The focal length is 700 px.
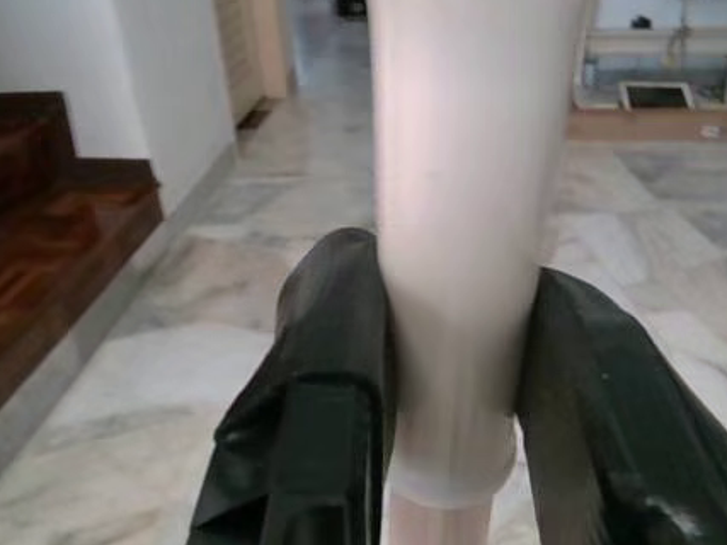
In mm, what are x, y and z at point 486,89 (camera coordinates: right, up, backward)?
(12, 18, -68)

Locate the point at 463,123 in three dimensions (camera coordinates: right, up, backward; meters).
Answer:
(0.010, 0.015, -0.070)

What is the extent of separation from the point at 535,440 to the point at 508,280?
0.067 ft

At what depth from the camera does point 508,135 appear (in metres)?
0.070

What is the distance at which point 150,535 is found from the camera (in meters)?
1.028

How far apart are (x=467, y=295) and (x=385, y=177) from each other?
17mm

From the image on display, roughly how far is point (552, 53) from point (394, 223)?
26 millimetres

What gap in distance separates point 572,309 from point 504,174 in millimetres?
20

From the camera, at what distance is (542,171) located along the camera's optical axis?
75mm

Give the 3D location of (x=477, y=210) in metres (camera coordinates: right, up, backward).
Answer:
(0.012, 0.007, -0.075)

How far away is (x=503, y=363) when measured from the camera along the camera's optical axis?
0.088 meters

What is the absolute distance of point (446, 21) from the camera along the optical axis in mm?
65

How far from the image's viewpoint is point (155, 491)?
109.8 centimetres

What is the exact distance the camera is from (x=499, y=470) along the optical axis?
0.105 m

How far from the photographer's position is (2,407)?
45.07 inches

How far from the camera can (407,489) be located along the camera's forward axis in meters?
0.108
